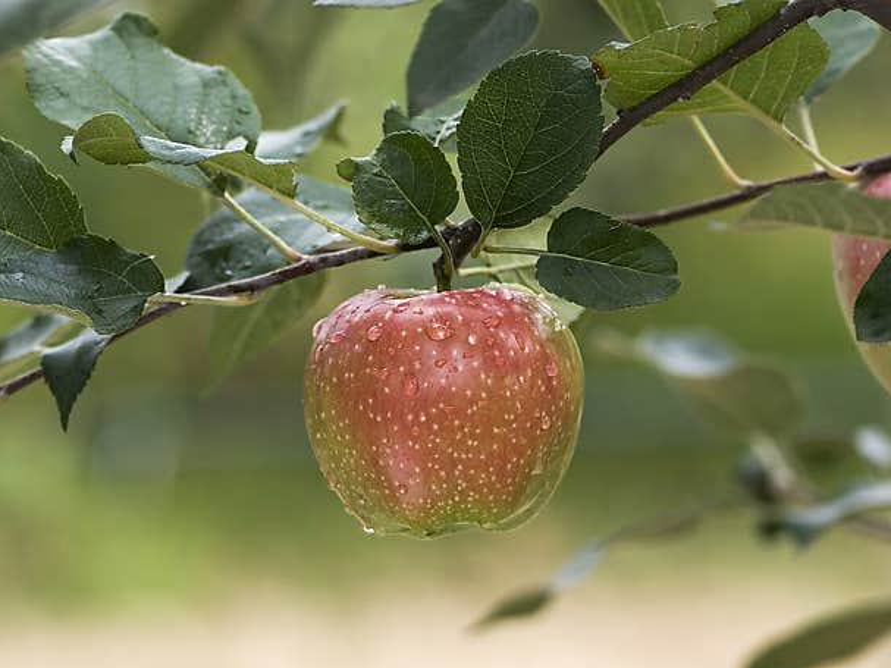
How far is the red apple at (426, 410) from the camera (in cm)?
210.0
